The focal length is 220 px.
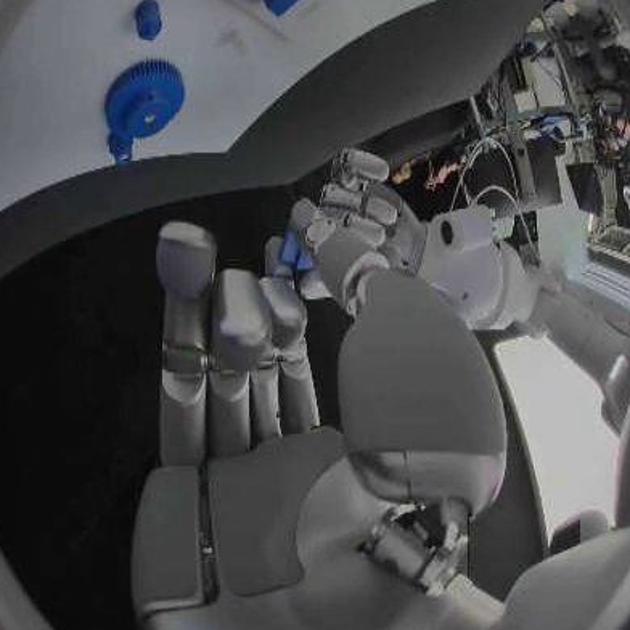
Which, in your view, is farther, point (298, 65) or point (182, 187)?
point (182, 187)

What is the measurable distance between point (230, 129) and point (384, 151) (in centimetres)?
129.9

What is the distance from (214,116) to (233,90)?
0.124 feet

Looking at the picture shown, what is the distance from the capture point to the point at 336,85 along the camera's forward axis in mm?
225

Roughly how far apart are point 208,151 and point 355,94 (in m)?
0.231

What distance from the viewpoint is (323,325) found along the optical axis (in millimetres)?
1527

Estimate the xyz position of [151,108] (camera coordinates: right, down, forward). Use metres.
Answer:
(-0.113, -0.112, 0.097)

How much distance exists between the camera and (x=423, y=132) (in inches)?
41.37

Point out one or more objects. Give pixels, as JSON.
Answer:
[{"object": "blue gear", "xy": [139, 100]}, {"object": "small blue peg", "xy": [147, 20]}]

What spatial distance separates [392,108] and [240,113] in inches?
13.56

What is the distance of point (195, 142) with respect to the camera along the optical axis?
20.4 centimetres

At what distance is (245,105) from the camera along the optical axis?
18.8 centimetres

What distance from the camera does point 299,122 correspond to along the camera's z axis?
0.982 feet

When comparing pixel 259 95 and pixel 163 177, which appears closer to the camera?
pixel 259 95

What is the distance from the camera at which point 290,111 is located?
0.820ft

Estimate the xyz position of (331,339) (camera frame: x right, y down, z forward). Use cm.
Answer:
(12.3, 14.5, 158.8)

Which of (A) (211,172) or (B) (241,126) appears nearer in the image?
(B) (241,126)

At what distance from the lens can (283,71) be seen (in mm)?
159
